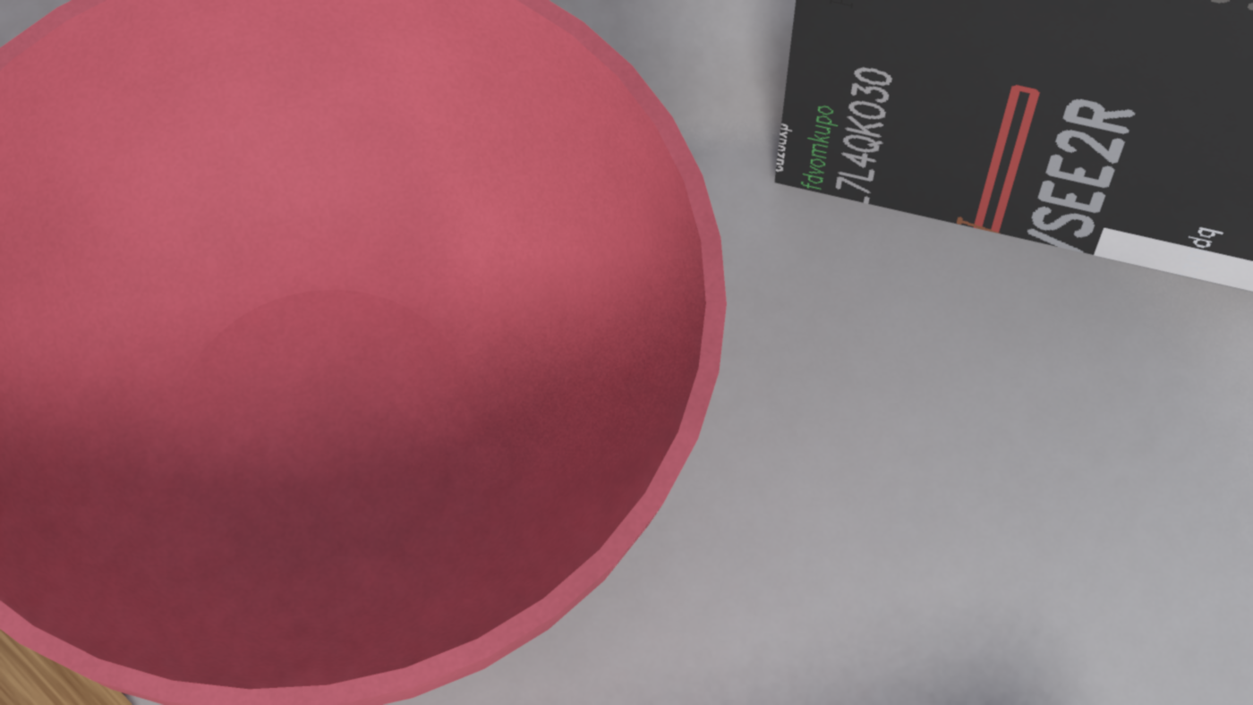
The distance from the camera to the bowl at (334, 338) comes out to 39.4 centimeters.
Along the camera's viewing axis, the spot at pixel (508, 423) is 38.7 centimeters out.
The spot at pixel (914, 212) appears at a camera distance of 40.8 centimeters.
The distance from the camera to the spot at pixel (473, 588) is 36.8 centimeters.
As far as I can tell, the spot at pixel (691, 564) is 38.1 centimeters from the camera.
